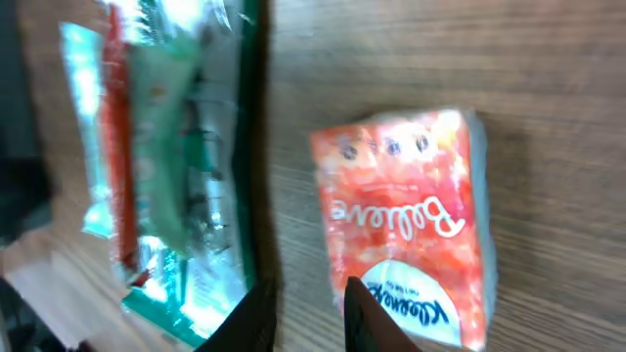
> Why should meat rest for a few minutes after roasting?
Resting helps the meat hold on to its juices when it is cut.
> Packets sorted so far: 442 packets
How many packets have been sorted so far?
442 packets
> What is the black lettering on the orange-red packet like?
The lettering on the orange-red packet is white, not black.
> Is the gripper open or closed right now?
It looks closed or nearly closed.
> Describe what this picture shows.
A blurry close-up of a wooden surface with an orange-red packet on the right, shiny teal and clear plastic packaging on the left, and dark gripper tips at the bottom edge.
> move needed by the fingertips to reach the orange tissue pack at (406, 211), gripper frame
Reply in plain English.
Approximately 30 mm right, 20 mm up and 13 mm forward.
